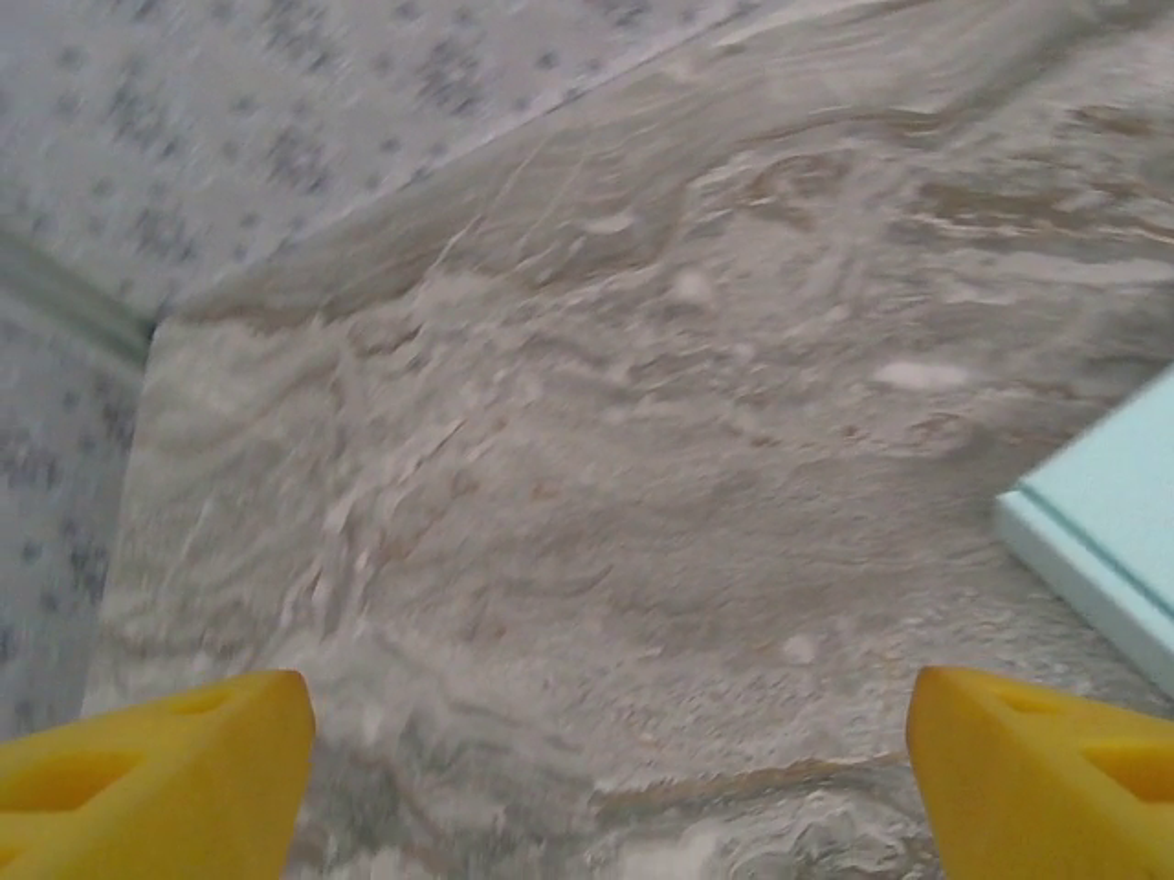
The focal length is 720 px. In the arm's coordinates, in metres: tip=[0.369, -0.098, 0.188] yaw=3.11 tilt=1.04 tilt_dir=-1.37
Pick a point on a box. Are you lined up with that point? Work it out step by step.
Box: at (1101, 569)
Spot straight below the gripper: (806, 809)
Offset right in the picture ≈ 0.090 m
Offset up in the picture ≈ 0.051 m
Picture right, in the arm's axes = (cos(yaw), sin(yaw)) = (cos(3.11), sin(3.11)) = (-1.000, 0.032)
Picture up, in the arm's axes = (-sin(yaw), cos(yaw)) = (-0.032, -1.000)
Move = offset right × picture right + offset up × picture up = 0.090 × (-1.000, 0.032) + 0.051 × (-0.032, -1.000) = (-0.092, -0.048) m
Target = tip + move = (0.369, -0.098) + (-0.092, -0.048) = (0.277, -0.146) m
Length of the move = √((-0.092)² + (-0.048)²) = 0.104 m
Lined up (within 0.02 m)? 0.104 ≥ 0.02, so no
